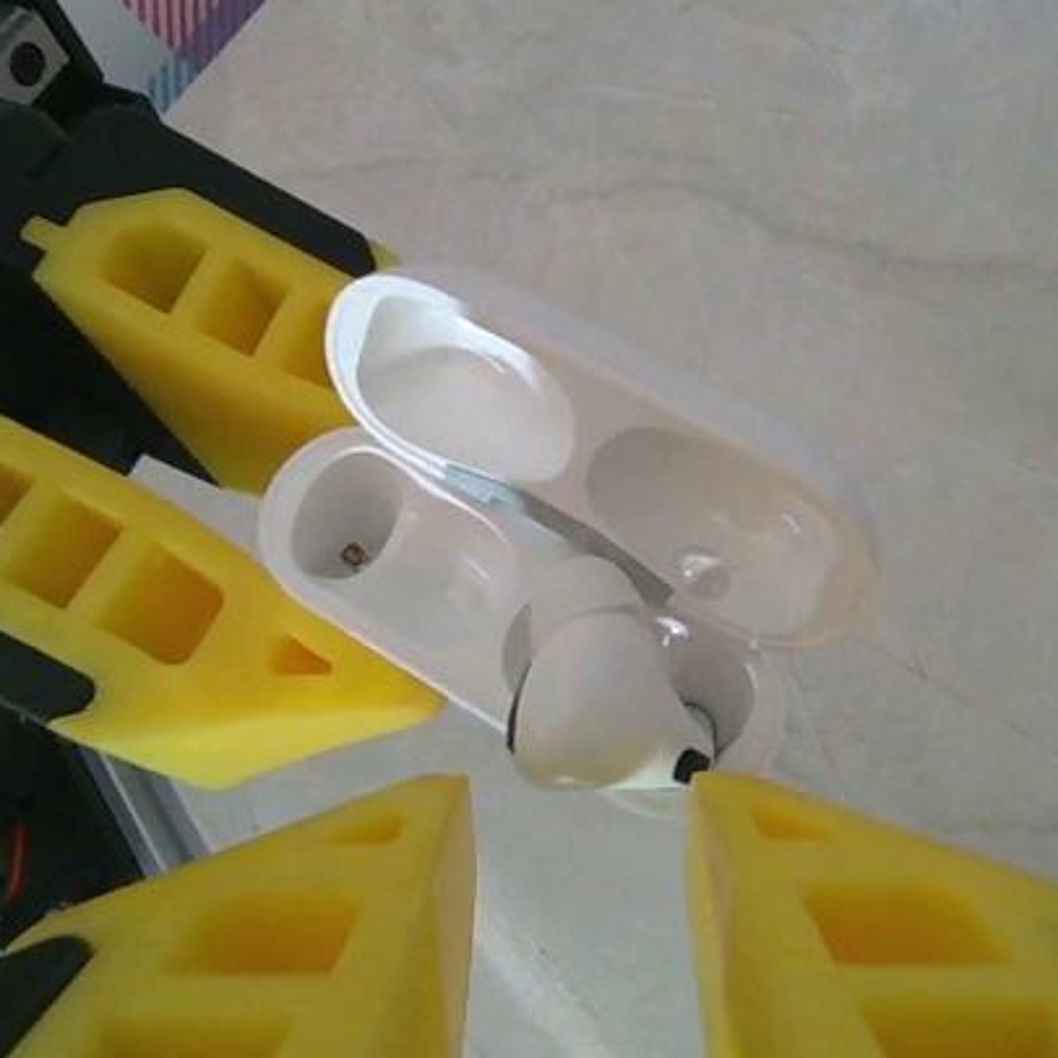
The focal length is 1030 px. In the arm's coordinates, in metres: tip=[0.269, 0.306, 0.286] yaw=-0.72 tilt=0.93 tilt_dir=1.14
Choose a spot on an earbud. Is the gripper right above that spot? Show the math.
Earbud: at (600, 717)
Spot straight below the gripper: (597, 830)
Gap right in the picture ~ 0.002 m
Gap up in the picture ~ 0.010 m
Picture right, in the arm's axes = (cos(yaw), sin(yaw)) = (cos(-0.72), sin(-0.72)) = (0.752, -0.659)
Picture up, in the arm's axes = (-sin(yaw), cos(yaw)) = (0.659, 0.752)
Move = gap right * picture right + gap up * picture up = 0.002 * (0.752, -0.659) + 0.010 * (0.659, 0.752) = (0.008, 0.006) m
Target = tip + move = (0.269, 0.306) + (0.008, 0.006) = (0.277, 0.312) m
Length of the move = sqrt(0.008**2 + 0.006**2) = 0.010 m
Lined up (within 0.02 m)? 0.010 < 0.02, so yes
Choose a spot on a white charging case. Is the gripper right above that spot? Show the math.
White charging case: at (465, 379)
Spot straight below the gripper: (597, 830)
Gap right in the picture ~ -0.009 m
Gap up in the picture ~ 0.044 m
Picture right, in the arm's axes = (cos(yaw), sin(yaw)) = (cos(-0.72), sin(-0.72)) = (0.752, -0.659)
Picture up, in the arm's axes = (-sin(yaw), cos(yaw)) = (0.659, 0.752)
Move = gap right * picture right + gap up * picture up = -0.009 * (0.752, -0.659) + 0.044 * (0.659, 0.752) = (0.022, 0.039) m
Target = tip + move = (0.269, 0.306) + (0.022, 0.039) = (0.291, 0.345) m
Length of the move = sqrt(0.022**2 + 0.039**2) = 0.045 m
Lined up (within 0.02 m)? 0.045 >= 0.02, so no
